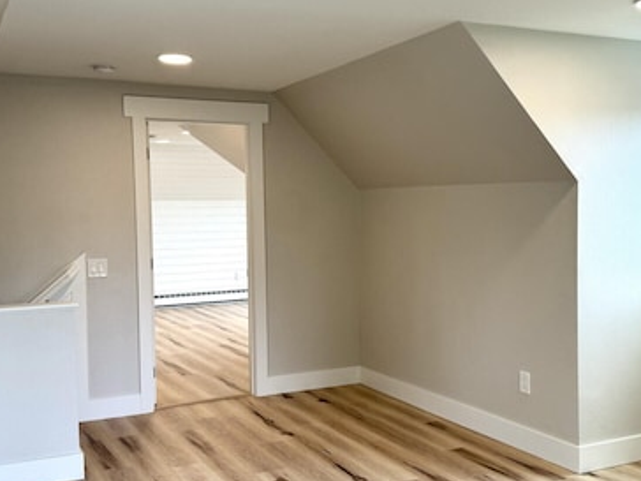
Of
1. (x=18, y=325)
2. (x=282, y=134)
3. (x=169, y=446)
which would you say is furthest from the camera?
(x=282, y=134)

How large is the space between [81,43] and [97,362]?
2109mm

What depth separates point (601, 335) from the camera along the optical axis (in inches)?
149

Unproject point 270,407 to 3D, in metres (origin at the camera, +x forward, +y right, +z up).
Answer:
(5.11, -0.34, -1.13)

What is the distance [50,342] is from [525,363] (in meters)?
2.46

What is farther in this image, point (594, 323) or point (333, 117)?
point (333, 117)

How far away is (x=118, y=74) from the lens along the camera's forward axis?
15.2 ft

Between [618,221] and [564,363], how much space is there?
30.7 inches

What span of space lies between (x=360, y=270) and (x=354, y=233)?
0.28 metres

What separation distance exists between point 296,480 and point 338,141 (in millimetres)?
2406

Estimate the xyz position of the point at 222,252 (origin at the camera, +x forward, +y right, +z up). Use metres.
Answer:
(10.38, -1.33, -0.17)

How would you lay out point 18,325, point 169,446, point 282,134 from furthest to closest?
point 282,134
point 169,446
point 18,325

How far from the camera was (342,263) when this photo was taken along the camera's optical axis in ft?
18.6

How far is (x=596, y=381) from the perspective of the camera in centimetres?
378

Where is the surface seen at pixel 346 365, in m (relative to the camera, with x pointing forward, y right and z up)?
(5.73, 0.20, -0.95)

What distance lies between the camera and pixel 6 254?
4.64 m

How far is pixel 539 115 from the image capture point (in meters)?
3.60

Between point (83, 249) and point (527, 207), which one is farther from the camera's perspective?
point (83, 249)

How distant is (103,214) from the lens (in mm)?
4874

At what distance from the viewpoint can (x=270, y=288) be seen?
5.41 m

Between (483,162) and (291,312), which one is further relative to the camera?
(291,312)

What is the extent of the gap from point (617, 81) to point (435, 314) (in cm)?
182

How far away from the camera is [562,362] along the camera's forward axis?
12.6 feet
